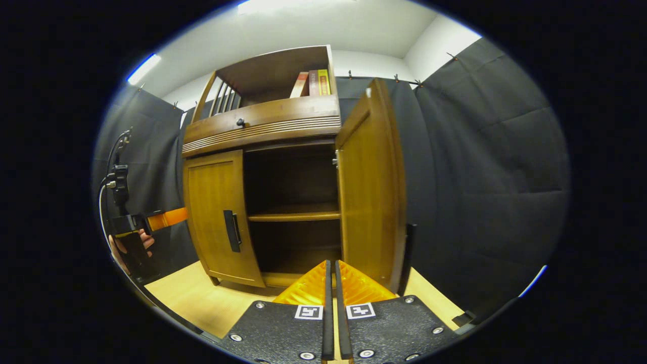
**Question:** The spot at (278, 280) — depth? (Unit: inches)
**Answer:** 17 inches or so.

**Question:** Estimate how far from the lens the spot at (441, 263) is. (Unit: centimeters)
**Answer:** 69 centimeters from the camera.

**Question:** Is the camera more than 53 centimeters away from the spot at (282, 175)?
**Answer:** yep

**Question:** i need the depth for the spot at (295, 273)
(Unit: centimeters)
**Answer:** Somewhere near 46 centimeters.

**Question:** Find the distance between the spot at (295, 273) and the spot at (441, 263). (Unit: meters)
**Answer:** Straight line: 0.88 meters.

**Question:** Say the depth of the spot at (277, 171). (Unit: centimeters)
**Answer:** Looks like 68 centimeters.

